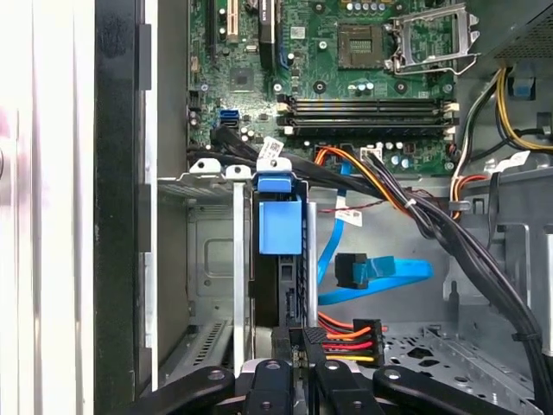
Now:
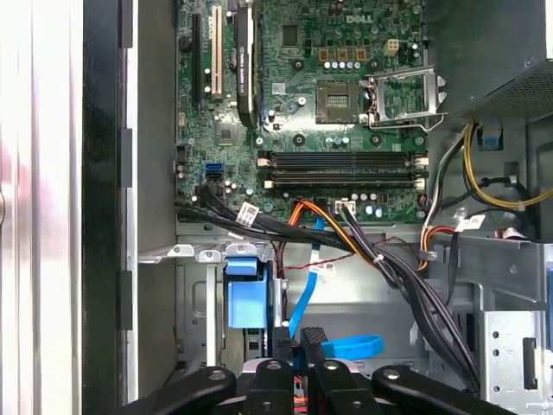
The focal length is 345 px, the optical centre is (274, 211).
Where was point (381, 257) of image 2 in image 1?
[413, 201]
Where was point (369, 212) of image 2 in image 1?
[395, 162]
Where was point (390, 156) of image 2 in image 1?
[416, 104]
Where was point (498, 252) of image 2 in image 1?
[551, 183]
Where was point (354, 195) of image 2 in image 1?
[379, 144]
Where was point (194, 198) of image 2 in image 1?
[208, 146]
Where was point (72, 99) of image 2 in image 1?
[75, 46]
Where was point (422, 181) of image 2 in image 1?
[452, 127]
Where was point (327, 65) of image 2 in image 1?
[349, 6]
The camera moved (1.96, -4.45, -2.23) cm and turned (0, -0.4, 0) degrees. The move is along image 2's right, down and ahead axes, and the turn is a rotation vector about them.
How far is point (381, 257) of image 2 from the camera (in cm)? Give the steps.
In image 1: (413, 201)
Lens distortion: small
With the camera's turn undone = (413, 201) rotated by (0, 0.4, 0) degrees = (416, 201)
Shift in y = 201 - 257 = -56 px
Pixels from centre = 201 - 211 = -10 px
Depth = (focal length * move down - pixels from centre * move ahead) / shift = (345 * (-4.45) - (-10) * (-2.23)) / (-56) = (-1535.25 - 22.3) / (-56) = -1557.55 / (-56) = 27.8 cm
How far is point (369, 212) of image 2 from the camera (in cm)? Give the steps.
In image 1: (395, 162)
Lens distortion: small
With the camera's turn undone = (395, 162) rotated by (0, 0.4, 0) degrees = (398, 162)
Shift in y = 162 - 212 = -50 px
Pixels from centre = 162 - 211 = -49 px
Depth = (focal length * move down - pixels from centre * move ahead) / shift = (345 * (-4.45) - (-49) * (-2.23)) / (-50) = (-1535.25 - 109.27) / (-50) = -1644.52 / (-50) = 32.9 cm
